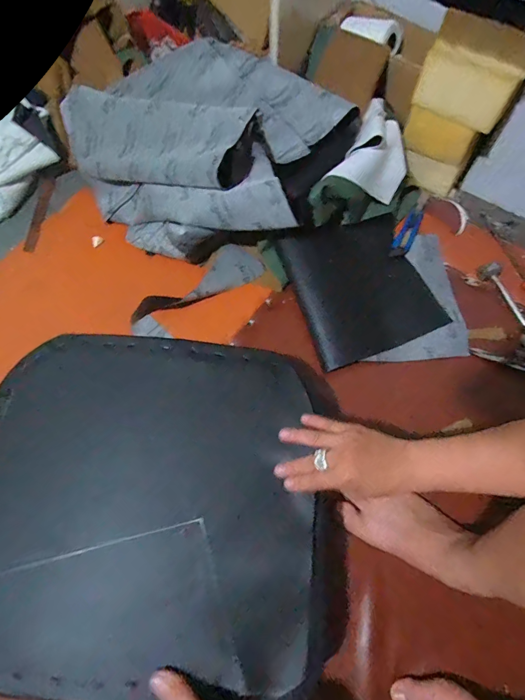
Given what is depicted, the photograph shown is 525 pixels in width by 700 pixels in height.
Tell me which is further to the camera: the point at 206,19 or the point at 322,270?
the point at 206,19

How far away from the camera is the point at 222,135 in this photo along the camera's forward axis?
1.949 feet

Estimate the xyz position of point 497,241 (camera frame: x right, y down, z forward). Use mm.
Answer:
(471, -218, 709)

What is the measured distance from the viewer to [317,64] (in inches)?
30.86

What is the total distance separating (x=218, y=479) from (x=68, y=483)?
0.673 feet

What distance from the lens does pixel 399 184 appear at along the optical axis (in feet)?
2.201

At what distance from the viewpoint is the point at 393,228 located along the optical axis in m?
0.695

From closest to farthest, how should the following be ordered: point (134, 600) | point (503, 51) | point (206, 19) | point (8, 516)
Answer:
1. point (134, 600)
2. point (8, 516)
3. point (503, 51)
4. point (206, 19)

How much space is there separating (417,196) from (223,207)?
1.329 feet

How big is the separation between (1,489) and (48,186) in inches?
23.45

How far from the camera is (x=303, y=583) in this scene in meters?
0.419

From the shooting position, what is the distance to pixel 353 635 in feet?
1.614

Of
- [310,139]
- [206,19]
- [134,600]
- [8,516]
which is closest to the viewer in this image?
[134,600]

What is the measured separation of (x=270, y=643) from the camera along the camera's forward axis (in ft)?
1.286

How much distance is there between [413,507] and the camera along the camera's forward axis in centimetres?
50.8

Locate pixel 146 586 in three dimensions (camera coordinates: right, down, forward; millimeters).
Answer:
(-136, 278, 416)

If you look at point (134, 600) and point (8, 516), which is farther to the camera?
point (8, 516)

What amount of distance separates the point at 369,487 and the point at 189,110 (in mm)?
683

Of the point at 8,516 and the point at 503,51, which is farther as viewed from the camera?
the point at 503,51

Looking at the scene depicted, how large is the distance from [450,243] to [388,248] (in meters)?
0.129

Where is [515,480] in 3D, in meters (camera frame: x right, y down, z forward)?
(0.253, 0.130, 0.354)

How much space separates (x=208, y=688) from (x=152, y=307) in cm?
53.8

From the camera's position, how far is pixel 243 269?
0.685 metres
